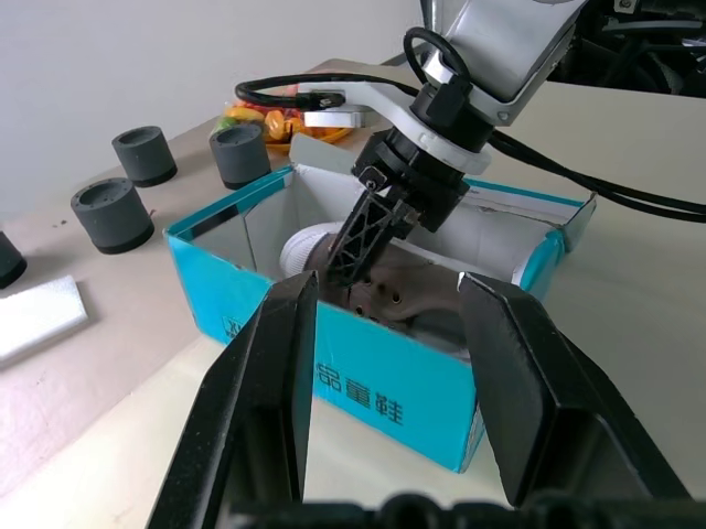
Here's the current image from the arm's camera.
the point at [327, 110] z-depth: 23.9 centimeters
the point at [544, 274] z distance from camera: 25.7 centimeters
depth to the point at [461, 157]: 22.6 centimeters
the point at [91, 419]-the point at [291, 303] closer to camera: the point at [291, 303]
